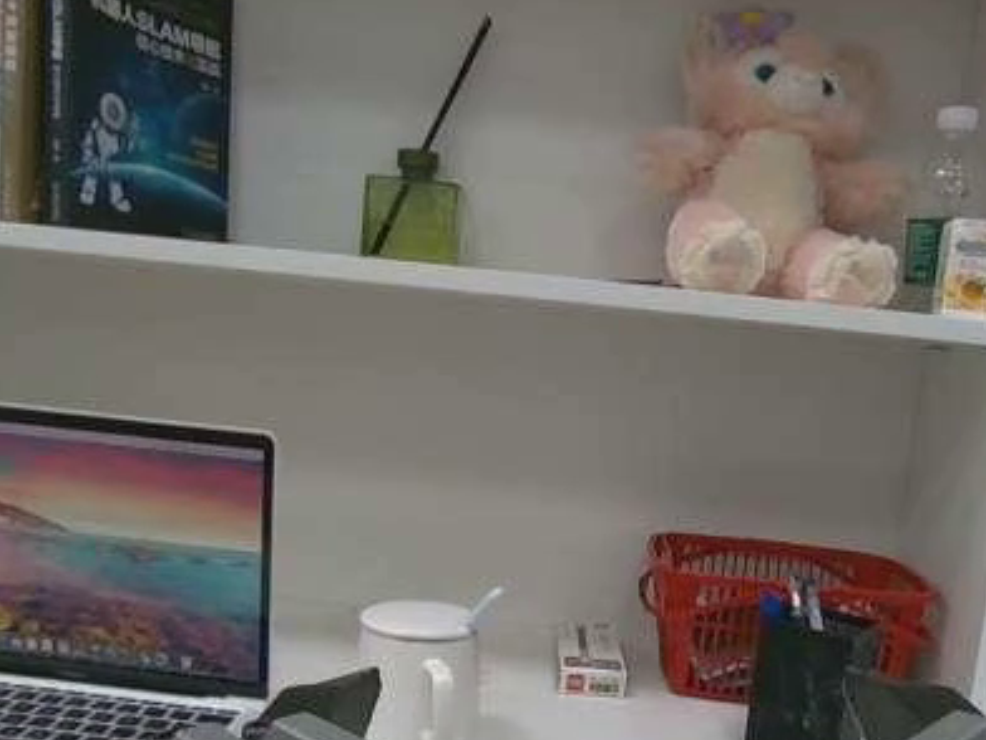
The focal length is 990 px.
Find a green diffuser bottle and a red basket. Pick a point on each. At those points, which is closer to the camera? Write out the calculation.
Green diffuser bottle: pixel (413, 202), depth ≈ 93.3 cm
Red basket: pixel (705, 582), depth ≈ 82.3 cm
Compare the depths: 82.3 < 93.3
Closer to the camera: red basket
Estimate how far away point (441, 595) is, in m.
1.019
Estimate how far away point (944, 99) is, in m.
0.933
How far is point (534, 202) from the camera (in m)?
0.967
